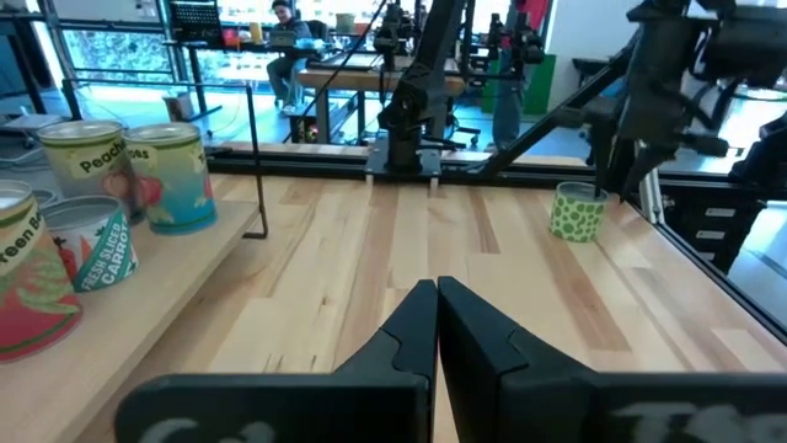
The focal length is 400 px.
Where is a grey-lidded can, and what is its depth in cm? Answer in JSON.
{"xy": [86, 219], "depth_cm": 31.6}
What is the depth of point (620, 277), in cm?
44.8
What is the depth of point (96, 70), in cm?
389.9
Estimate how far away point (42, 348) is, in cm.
26.4
